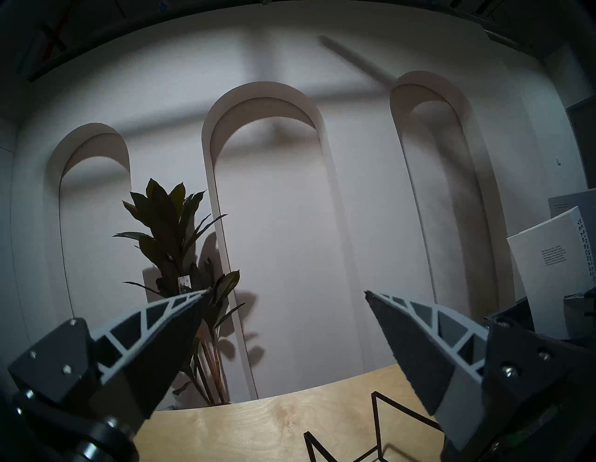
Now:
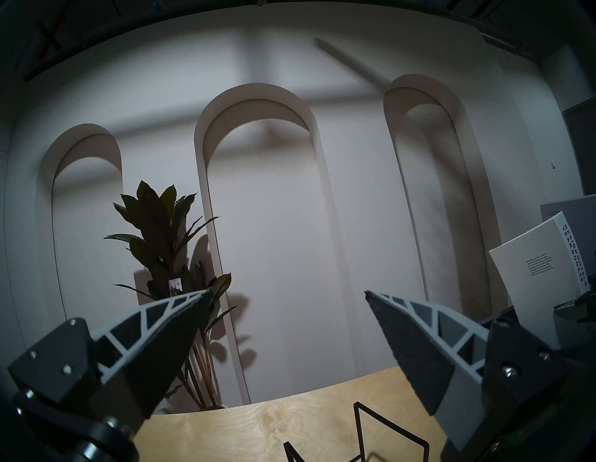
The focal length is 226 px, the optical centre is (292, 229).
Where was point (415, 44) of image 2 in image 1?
[420, 41]
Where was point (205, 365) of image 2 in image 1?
[214, 361]
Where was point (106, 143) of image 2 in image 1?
[113, 142]
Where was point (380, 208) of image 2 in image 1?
[388, 205]
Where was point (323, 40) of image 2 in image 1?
[329, 38]
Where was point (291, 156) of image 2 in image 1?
[298, 154]
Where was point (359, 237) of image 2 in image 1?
[366, 234]
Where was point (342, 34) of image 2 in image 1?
[347, 32]
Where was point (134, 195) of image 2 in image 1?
[144, 193]
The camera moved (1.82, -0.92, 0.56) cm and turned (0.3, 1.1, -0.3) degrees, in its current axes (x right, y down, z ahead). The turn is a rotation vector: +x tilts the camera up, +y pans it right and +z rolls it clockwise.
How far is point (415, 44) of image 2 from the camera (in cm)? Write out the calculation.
Match in image 1: (420, 41)
Lens distortion: too large to triangulate
Depth by eye ≈ 159.4 cm
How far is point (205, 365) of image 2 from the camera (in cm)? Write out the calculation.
Match in image 1: (214, 361)
Lens distortion: too large to triangulate
Depth by eye ≈ 124.0 cm
